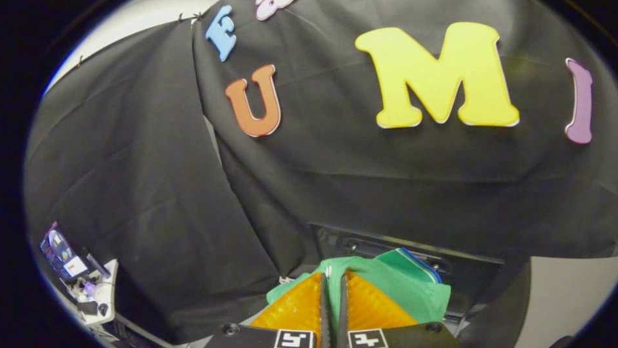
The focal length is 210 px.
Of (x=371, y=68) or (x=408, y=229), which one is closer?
(x=371, y=68)

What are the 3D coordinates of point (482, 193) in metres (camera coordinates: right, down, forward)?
(0.471, 0.050, 0.427)

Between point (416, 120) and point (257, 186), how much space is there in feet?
2.608

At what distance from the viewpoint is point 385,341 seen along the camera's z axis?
47 mm

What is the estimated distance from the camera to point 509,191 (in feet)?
1.211

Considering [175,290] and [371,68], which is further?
[175,290]

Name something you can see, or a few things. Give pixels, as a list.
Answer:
- green cloth [408, 284]

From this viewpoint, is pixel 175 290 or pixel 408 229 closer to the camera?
pixel 408 229

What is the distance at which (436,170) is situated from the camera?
492mm

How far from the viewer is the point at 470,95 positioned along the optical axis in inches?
13.48

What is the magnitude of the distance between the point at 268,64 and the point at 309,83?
211mm

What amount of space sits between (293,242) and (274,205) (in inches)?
10.80

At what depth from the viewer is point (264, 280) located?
1.230 metres

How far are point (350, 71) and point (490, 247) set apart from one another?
2.504 ft

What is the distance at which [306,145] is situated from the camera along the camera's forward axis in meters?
0.729

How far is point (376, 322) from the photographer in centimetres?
6.7

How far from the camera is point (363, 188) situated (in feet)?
2.176

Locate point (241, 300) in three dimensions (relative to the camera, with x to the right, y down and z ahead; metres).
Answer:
(-0.529, 1.020, 1.189)
